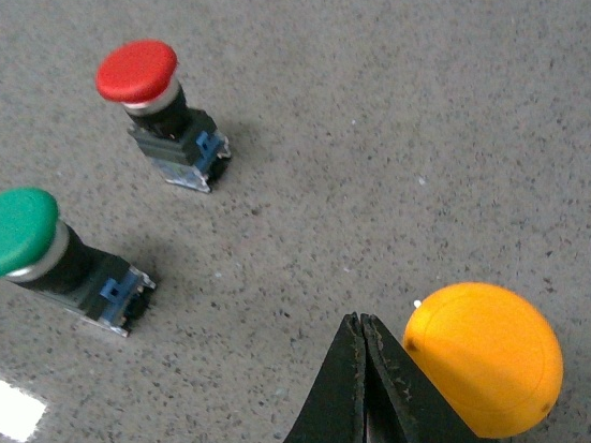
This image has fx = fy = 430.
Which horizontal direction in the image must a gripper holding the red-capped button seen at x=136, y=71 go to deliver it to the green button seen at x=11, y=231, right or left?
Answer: left
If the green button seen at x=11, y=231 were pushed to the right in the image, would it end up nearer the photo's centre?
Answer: yes
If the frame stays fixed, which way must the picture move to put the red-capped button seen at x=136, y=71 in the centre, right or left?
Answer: right
